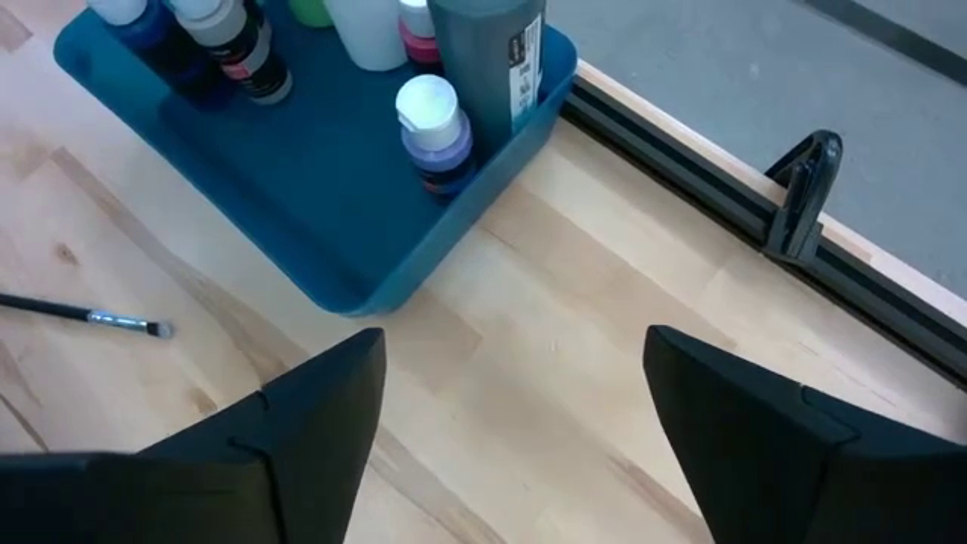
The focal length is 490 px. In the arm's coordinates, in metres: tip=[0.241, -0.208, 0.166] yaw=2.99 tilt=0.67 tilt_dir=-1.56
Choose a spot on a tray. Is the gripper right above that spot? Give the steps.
Tray: pixel (299, 166)
Spot straight below the gripper: (538, 392)
Offset right in the image ≈ -0.151 m
Offset up in the image ≈ 0.144 m
Image right, in the arm's axes = (cos(yaw), sin(yaw)) = (cos(2.99), sin(2.99)) = (-0.989, 0.151)
Image up, in the arm's axes = (-sin(yaw), cos(yaw)) = (-0.151, -0.989)
Move = offset right × image right + offset up × image up = -0.151 × (-0.989, 0.151) + 0.144 × (-0.151, -0.989) = (0.128, -0.165) m
New position = tip + move = (0.241, -0.208) + (0.128, -0.165) = (0.369, -0.373) m
Distance to move = √(0.128² + (-0.165)²) = 0.209 m
Lined up (within 0.02 m)? 0.209 ≥ 0.02, so no
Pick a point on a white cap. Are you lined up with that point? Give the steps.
White cap: pixel (428, 106)
Spot straight below the gripper: (538, 392)
Offset right in the image ≈ -0.043 m
Offset up in the image ≈ 0.115 m
Image right, in the arm's axes = (cos(yaw), sin(yaw)) = (cos(2.99), sin(2.99)) = (-0.989, 0.151)
Image up, in the arm's axes = (-sin(yaw), cos(yaw)) = (-0.151, -0.989)
Move = offset right × image right + offset up × image up = -0.043 × (-0.989, 0.151) + 0.115 × (-0.151, -0.989) = (0.025, -0.120) m
New position = tip + move = (0.241, -0.208) + (0.025, -0.120) = (0.266, -0.328) m
Distance to move = √(0.025² + (-0.120)²) = 0.123 m
Lined up (within 0.02 m)? 0.123 ≥ 0.02, so no
